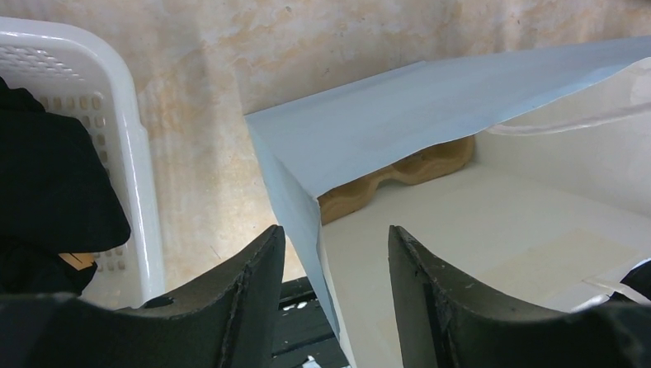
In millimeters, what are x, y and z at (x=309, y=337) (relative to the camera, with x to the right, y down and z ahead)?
(-20, 195, 451)

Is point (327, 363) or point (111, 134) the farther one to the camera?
point (327, 363)

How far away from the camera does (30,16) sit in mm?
294

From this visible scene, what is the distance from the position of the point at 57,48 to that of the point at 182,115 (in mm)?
127

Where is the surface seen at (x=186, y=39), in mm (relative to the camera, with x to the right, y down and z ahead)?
(-126, -132, 328)

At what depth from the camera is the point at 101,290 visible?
357mm

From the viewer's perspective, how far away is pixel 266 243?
0.118m

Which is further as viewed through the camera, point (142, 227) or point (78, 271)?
point (78, 271)

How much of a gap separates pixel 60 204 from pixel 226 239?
6.08 inches

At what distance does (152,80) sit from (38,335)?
0.343 metres

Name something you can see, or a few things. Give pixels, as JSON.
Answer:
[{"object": "cardboard cup carrier", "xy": [393, 176]}]

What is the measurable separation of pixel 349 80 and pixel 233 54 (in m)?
0.121

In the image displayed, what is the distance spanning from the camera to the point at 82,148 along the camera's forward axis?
286 mm

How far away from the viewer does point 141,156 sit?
248 mm

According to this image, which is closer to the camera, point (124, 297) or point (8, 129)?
point (8, 129)

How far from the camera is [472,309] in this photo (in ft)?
0.204

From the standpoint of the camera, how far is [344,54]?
372 millimetres

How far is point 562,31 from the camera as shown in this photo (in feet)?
1.442
